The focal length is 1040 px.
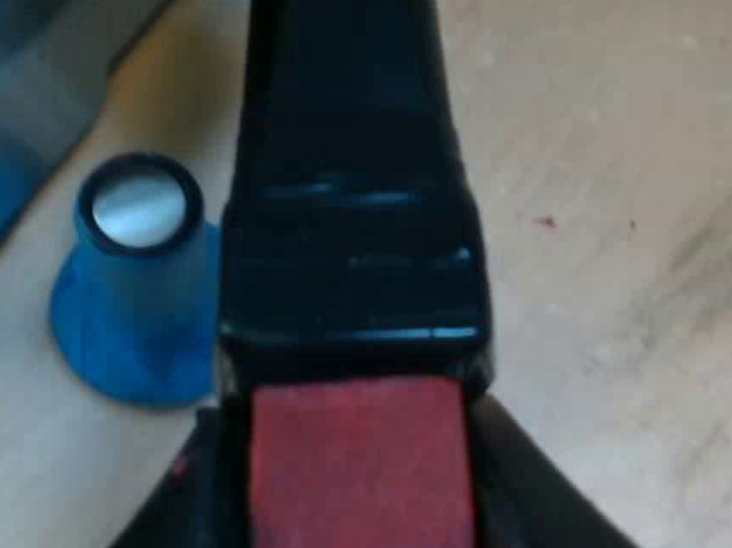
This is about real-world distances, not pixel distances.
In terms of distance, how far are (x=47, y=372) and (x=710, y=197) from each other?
18.5cm

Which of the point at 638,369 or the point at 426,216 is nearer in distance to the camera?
the point at 426,216

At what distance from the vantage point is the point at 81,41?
24.5 cm

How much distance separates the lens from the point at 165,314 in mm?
224

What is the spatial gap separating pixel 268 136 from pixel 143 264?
98mm

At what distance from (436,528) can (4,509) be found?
0.584ft

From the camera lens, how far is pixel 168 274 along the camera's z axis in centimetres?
20.6

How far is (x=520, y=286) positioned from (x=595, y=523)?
0.624 feet

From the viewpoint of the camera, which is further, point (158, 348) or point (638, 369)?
point (638, 369)

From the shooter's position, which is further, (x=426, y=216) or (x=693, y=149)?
(x=693, y=149)

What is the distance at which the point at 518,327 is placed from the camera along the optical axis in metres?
0.274

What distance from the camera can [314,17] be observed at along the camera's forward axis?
0.113 meters

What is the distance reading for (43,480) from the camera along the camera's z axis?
244 millimetres

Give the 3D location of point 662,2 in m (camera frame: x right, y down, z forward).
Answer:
(0.089, -0.082, 0.319)

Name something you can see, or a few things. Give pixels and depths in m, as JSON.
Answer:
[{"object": "dark handle", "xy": [342, 125], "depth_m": 0.107}]

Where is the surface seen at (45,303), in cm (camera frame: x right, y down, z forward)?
(-8.1, 0.8, 25.9)

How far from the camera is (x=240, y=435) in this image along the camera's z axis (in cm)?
10.8

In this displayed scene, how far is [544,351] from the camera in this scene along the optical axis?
272mm
